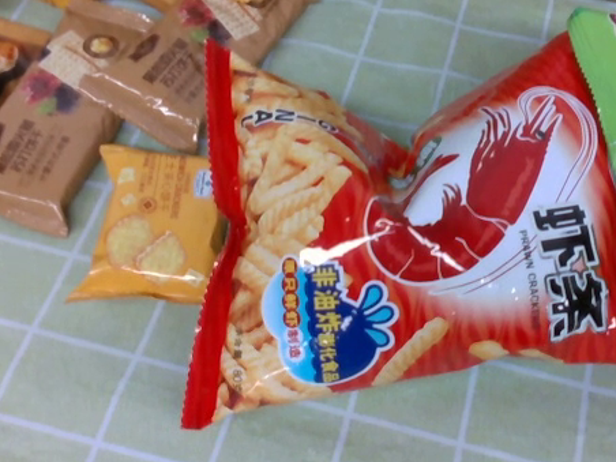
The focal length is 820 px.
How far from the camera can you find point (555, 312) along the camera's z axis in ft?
1.033

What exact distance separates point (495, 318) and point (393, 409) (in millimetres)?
66

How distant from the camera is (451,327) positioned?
0.310 meters

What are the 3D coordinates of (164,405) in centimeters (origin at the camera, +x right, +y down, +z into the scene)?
(-6.0, 7.3, 35.0)

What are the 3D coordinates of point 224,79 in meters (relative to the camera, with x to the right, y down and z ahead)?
(-0.035, -0.063, 0.350)

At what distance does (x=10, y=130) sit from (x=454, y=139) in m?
0.213

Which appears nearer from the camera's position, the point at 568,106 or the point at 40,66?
the point at 568,106

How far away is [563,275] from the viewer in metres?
0.316

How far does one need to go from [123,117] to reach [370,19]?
0.151m

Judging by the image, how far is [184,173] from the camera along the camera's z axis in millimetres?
377

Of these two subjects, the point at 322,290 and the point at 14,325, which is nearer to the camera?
the point at 322,290

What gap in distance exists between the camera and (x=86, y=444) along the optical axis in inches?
13.46

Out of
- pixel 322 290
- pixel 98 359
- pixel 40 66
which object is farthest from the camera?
pixel 40 66

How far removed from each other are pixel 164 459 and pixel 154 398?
0.027m

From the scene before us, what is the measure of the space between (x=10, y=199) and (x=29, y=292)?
0.044 meters

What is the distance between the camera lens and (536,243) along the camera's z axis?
0.315 m

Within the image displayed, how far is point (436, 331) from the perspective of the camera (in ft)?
1.018

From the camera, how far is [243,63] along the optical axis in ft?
1.158

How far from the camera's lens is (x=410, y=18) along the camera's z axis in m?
0.466

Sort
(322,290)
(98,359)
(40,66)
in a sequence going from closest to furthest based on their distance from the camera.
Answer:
1. (322,290)
2. (98,359)
3. (40,66)

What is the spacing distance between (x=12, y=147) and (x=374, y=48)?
19.2cm

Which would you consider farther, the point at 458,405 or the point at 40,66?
the point at 40,66

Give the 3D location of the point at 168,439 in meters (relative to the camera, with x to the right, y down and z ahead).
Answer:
(-0.057, 0.086, 0.342)
